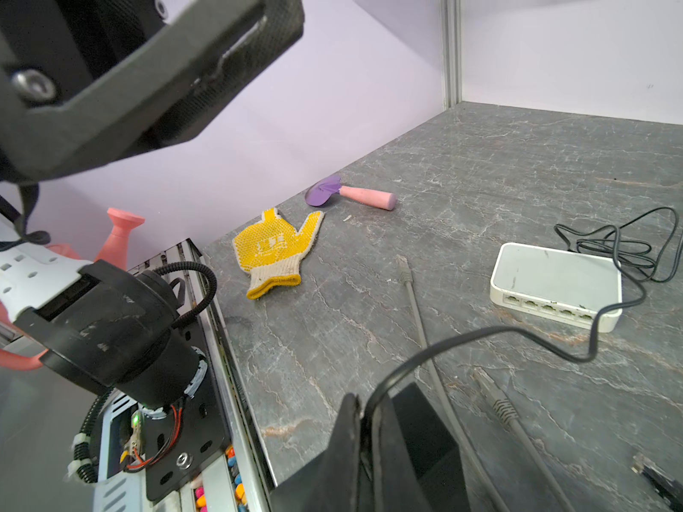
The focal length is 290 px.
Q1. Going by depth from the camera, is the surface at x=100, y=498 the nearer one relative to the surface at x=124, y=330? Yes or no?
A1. no

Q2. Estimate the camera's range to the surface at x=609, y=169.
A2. Close to 37.8 cm.

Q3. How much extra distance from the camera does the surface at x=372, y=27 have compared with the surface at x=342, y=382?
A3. It's 30.2 cm farther away.

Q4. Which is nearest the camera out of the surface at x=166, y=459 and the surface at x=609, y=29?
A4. The surface at x=166, y=459 is in front.

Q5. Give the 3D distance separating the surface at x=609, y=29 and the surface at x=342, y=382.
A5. I get 66.9 cm.

